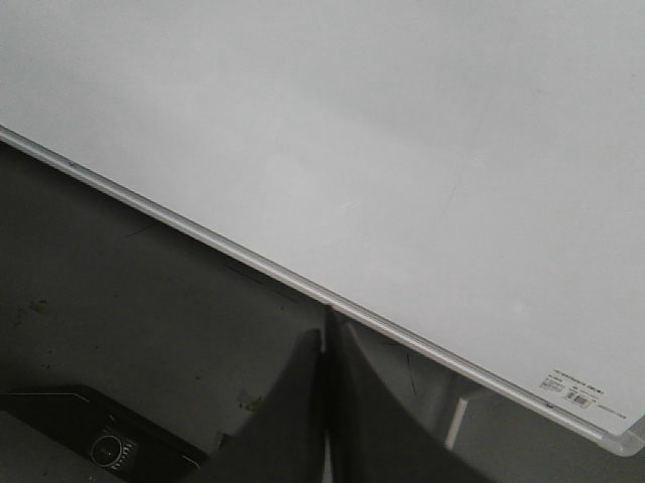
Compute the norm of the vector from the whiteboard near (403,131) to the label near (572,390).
It comes to 27.5 centimeters.
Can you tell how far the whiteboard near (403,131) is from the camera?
It's roughly 37.4 centimeters from the lens.
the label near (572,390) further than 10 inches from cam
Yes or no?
Yes
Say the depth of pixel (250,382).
Somewhere near 100.5 centimeters.
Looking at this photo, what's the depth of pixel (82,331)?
Pixel (82,331) sits about 100.4 centimeters away.
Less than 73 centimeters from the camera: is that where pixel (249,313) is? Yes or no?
No
